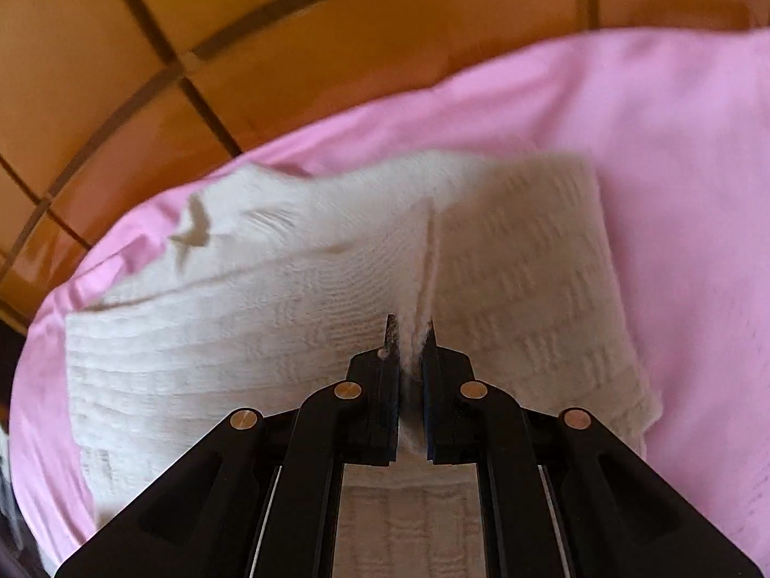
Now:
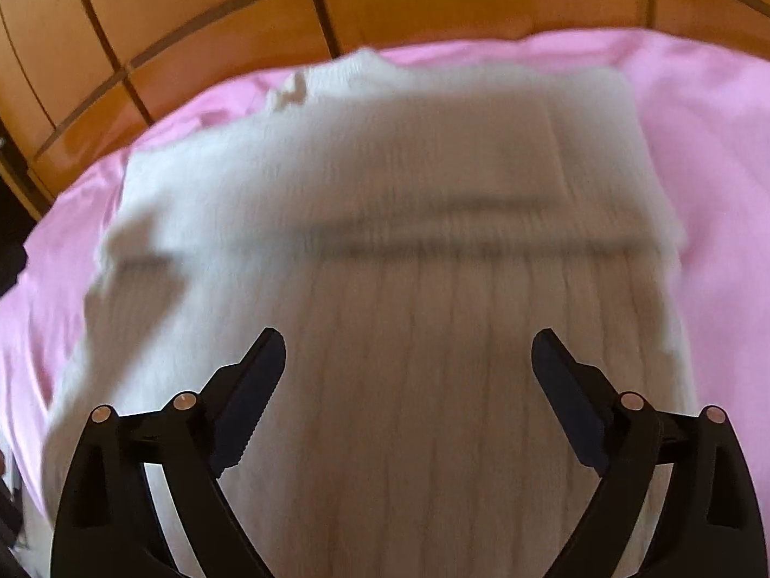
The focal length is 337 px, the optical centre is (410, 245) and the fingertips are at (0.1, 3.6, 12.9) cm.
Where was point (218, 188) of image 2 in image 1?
[141, 377]
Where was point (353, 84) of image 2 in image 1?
[242, 220]
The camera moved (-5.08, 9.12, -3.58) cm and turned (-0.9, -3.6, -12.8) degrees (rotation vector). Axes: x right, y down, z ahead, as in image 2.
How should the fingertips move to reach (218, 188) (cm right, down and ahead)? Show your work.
Match in image 1: (141, 377)
Lens distortion: too large to triangulate
Estimated depth ≈ 20.6 cm
Right of the camera ≈ -13.4 cm
Down from the camera ≈ -4.0 cm
From the fingertips = (right, down, depth) − fingertips = (-13.4, -4.0, 20.6) − (0.1, 3.6, 12.9) = (-13.5, -7.6, 7.7) cm
Between the fingers? no
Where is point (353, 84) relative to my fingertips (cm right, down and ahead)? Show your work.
Match in image 1: (242, 220)
Lens distortion: too large to triangulate
Estimated depth ≈ 27.9 cm
Right of the camera ≈ -5.1 cm
Down from the camera ≈ -14.7 cm
From the fingertips = (right, down, depth) − fingertips = (-5.1, -14.7, 27.9) − (0.1, 3.6, 12.9) = (-5.2, -18.3, 15.0) cm
Between the fingers? no
